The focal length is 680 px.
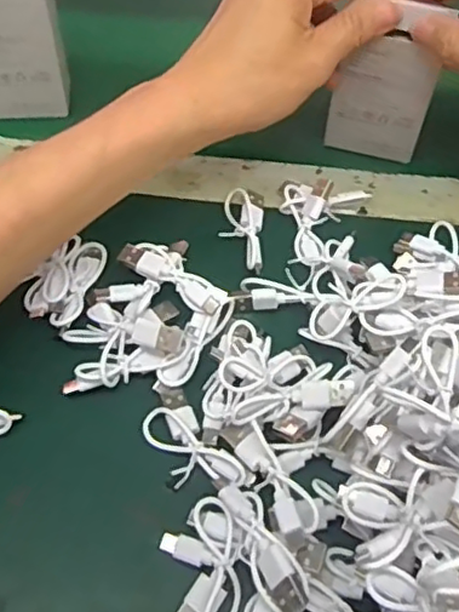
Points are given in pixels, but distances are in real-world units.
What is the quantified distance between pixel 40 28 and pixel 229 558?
0.333 metres

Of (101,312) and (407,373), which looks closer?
(407,373)

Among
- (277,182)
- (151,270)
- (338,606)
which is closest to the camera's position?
(338,606)

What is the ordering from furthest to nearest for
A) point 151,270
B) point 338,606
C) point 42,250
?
point 151,270, point 42,250, point 338,606

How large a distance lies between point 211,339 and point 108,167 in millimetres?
108

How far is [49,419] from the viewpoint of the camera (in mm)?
346

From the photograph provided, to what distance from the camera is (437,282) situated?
343 mm

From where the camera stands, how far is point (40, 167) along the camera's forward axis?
309 mm

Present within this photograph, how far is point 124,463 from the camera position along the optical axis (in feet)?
1.113

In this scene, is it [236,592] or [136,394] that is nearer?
[236,592]

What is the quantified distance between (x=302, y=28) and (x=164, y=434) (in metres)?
0.221

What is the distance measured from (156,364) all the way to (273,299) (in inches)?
2.84

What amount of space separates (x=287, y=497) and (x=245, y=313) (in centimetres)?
10.5

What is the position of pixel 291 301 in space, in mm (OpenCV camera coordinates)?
(34, -4, 376)

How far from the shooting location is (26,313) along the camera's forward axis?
0.371 meters

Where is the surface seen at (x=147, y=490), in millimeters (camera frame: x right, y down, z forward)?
(-38, 84, 332)

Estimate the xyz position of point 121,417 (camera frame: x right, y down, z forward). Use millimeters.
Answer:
(-53, 54, 349)

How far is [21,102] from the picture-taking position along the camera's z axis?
1.545 feet

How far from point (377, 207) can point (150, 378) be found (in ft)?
0.600

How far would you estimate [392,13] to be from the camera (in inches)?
14.38

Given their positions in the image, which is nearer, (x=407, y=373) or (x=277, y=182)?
(x=407, y=373)

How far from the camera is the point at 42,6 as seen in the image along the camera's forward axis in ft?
1.358

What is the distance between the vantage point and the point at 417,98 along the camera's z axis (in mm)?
417
